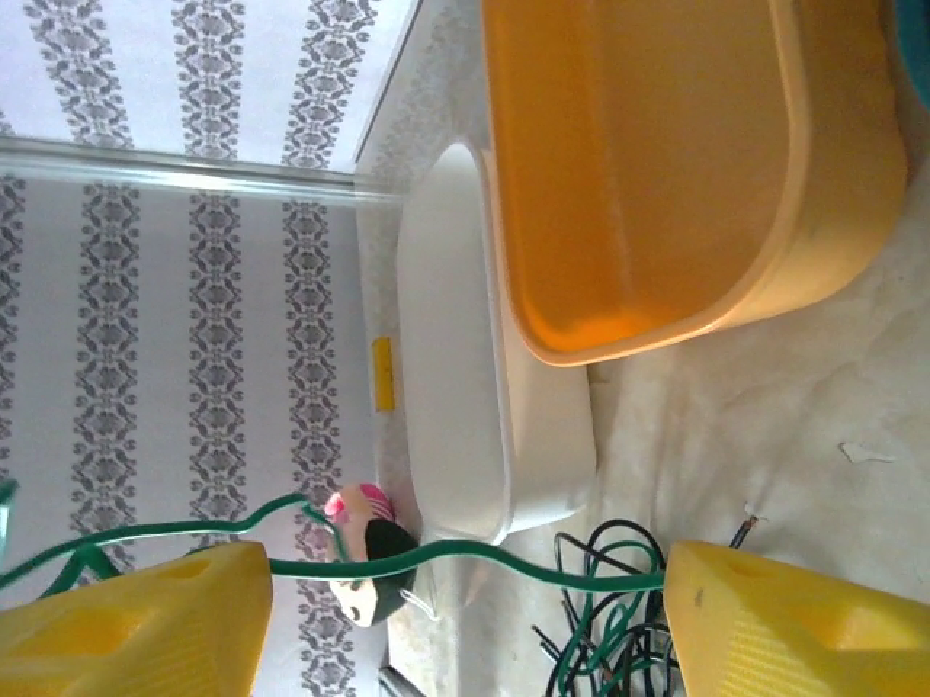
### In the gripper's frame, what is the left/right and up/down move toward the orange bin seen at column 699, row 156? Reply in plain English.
103 millimeters right and 43 millimeters up in the gripper's own frame.

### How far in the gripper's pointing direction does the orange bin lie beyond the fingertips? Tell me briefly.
Still 193 millimeters.

